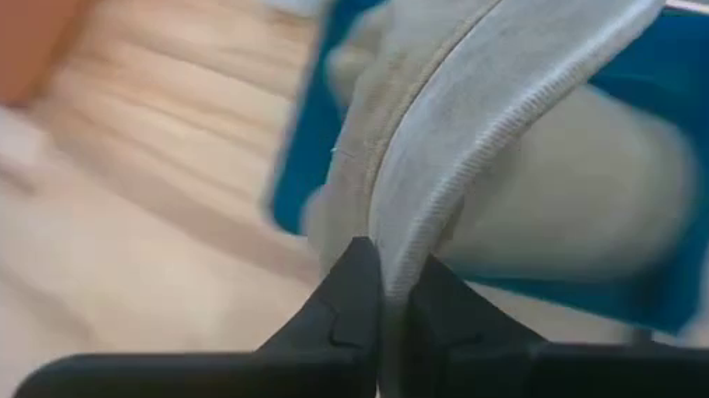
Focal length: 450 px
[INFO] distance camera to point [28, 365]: 39.7 cm
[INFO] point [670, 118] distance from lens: 30.3 cm
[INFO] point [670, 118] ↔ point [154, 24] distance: 46.1 cm
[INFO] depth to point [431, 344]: 6.9 cm
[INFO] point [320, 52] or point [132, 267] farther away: Point [132, 267]
